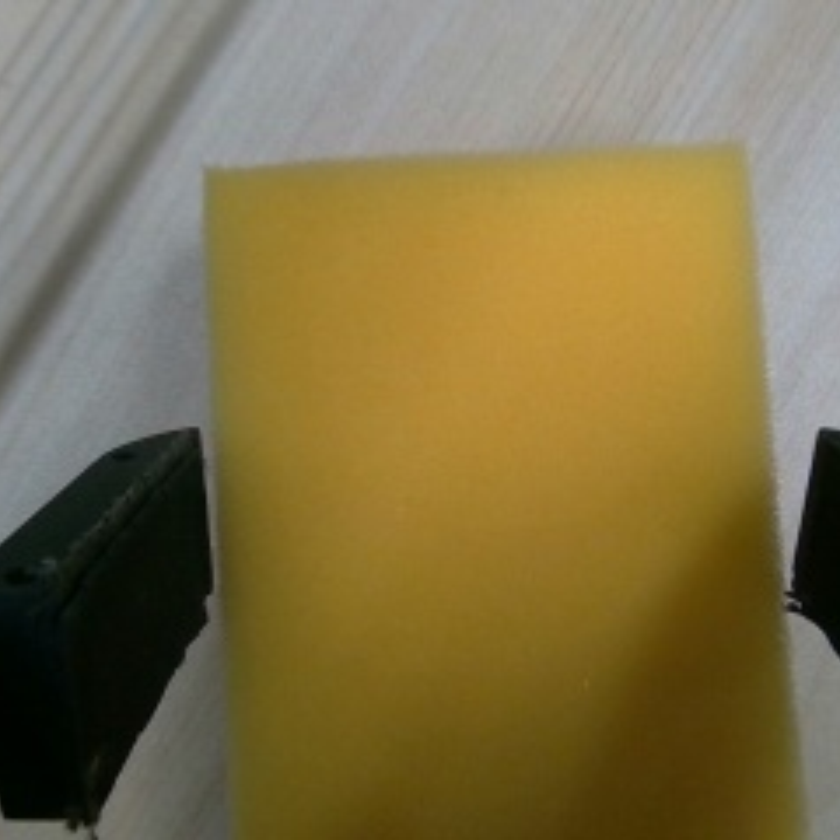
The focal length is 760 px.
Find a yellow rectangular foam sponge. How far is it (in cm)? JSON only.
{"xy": [505, 673], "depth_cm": 8.5}
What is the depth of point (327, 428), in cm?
9.1
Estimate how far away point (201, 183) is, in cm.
12.4
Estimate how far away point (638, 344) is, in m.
0.09
